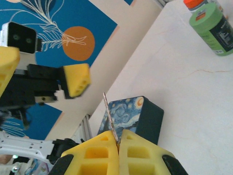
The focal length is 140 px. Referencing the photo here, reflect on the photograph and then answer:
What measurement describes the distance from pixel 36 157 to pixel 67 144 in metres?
0.095

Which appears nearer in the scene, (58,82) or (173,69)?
(58,82)

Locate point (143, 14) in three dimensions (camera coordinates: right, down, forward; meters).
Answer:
(0.146, -0.379, 0.745)

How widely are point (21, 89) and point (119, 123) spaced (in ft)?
0.784

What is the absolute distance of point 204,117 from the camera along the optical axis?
27.7 centimetres

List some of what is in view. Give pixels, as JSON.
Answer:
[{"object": "key", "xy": [109, 114]}]

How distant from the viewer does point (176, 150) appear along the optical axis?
29.1 centimetres

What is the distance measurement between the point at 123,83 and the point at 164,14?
14.33 inches

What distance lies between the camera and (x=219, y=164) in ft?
0.732

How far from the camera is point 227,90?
10.50 inches

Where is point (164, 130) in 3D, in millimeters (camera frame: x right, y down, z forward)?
(116, 102, 339)

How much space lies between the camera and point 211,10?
0.254m

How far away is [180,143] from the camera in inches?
11.45

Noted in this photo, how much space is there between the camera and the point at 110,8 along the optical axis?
2.261 feet

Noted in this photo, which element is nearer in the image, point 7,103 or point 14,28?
point 7,103

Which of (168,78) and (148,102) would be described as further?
(168,78)

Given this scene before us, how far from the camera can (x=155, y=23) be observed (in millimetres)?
683

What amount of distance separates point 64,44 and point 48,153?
47.0 cm
